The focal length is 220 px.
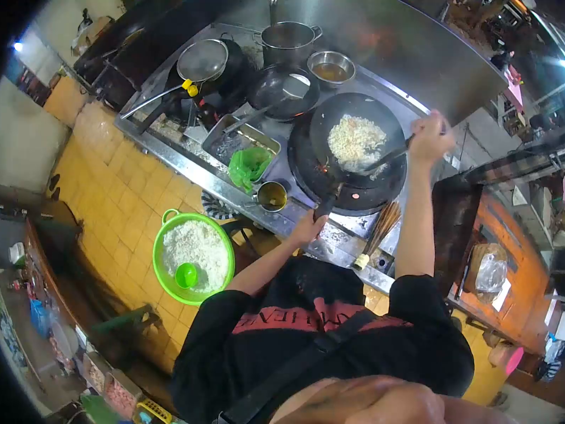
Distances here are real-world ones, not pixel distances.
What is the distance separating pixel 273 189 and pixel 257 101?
14.67 inches

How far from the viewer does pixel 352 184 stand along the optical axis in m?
0.703

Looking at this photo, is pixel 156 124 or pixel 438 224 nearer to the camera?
pixel 156 124

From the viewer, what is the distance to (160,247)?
0.779m

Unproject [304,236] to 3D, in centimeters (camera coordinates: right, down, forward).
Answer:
(5.6, 6.3, 54.9)

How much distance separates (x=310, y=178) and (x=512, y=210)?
3095mm

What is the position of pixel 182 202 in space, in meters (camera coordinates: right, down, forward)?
(-0.694, -0.068, 1.403)

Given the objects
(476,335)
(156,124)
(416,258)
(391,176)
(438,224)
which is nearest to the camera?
(416,258)

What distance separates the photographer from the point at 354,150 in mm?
754

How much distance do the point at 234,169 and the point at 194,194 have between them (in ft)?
2.812

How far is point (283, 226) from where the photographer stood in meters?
0.720

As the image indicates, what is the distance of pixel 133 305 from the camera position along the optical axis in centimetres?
127.2

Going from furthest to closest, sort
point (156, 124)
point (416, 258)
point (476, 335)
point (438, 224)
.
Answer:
point (476, 335), point (438, 224), point (156, 124), point (416, 258)

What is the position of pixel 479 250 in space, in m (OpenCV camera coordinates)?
(0.734, 0.148, 0.561)

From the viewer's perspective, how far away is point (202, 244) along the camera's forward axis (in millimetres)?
835

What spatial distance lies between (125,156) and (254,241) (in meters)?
1.323

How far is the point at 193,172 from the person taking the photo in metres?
0.745

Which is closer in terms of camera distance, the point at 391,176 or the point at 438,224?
the point at 391,176

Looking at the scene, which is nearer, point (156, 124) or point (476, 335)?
point (156, 124)

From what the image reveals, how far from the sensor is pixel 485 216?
2.018 ft

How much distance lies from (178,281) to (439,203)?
1.333 metres

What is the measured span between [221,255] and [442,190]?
114.7 centimetres

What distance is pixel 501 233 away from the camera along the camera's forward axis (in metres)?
0.605
